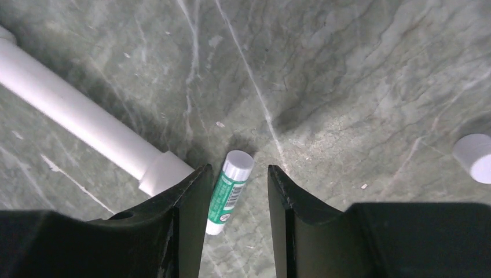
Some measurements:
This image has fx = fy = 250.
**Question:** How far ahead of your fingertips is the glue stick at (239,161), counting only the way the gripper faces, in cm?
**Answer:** 1.5 cm

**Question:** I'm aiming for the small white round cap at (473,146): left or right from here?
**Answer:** right

